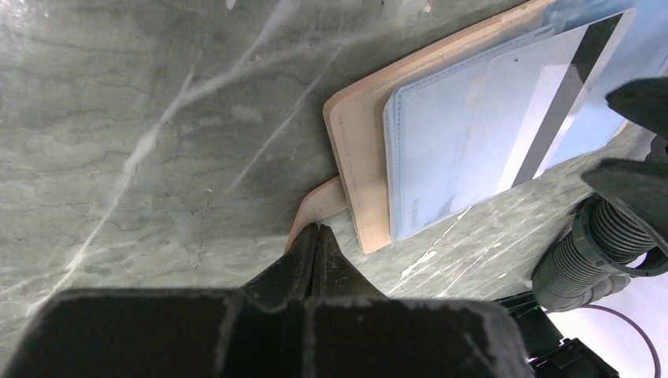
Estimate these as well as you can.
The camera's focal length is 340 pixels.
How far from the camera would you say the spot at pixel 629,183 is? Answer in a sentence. The camera is separated from the spot at pixel 629,183 by 11.2 cm.
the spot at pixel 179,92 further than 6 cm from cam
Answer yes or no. Yes.
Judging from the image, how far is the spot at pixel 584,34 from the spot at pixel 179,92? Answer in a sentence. The spot at pixel 584,34 and the spot at pixel 179,92 are 13.0 cm apart.
